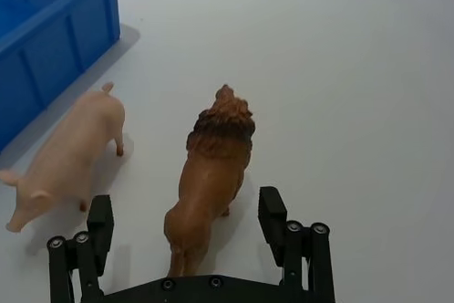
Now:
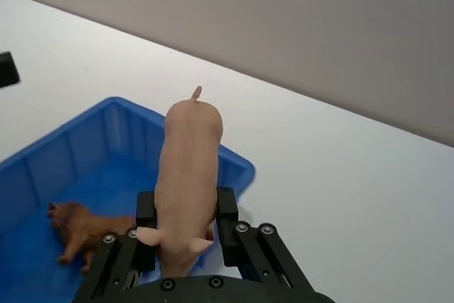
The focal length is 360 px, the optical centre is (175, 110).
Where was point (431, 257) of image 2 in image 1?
[308, 40]
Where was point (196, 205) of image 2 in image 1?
moved
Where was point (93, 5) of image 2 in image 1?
out of view
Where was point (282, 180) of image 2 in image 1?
[171, 2]
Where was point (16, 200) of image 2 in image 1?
out of view
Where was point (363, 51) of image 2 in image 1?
out of view
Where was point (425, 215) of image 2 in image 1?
[306, 13]
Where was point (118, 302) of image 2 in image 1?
on the gripper
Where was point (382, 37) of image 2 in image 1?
out of view
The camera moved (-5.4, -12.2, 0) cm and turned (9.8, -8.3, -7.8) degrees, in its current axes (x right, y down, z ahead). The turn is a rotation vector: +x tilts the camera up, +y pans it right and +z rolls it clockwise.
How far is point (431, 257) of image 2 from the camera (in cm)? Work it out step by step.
In image 1: (308, 40)
Lens distortion: small
With the camera's turn undone = (308, 40) rotated by (-9.8, 8.3, 7.8) degrees = (373, 123)
Disparity in y = 123 - 257 = -134 px
Pixels from centre = 123 - 110 = 13 px
Depth = (focal length * move down - pixels from centre * move ahead) / disparity = (360 * (-12.2) - 13 * 0) / (-134) = (-4392 - 0) / (-134) = -4392 / (-134) = 32.8 cm
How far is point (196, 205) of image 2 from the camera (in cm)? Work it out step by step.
In image 1: it moved, so can't triangulate
Estimated depth ~ 15.7 cm
